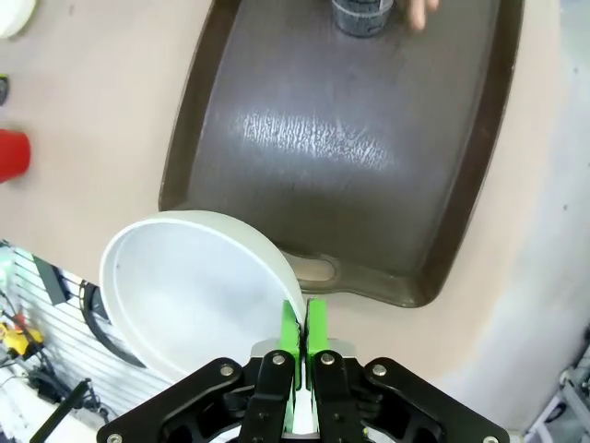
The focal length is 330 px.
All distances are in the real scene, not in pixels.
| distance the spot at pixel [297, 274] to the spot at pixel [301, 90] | 0.174 meters |
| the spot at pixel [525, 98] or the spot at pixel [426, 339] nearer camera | The spot at pixel [525, 98] |
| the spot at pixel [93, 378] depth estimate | 0.640 meters |
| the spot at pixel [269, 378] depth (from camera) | 0.093 meters |
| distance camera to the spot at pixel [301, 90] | 0.290 meters |
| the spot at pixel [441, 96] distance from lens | 0.274 meters |
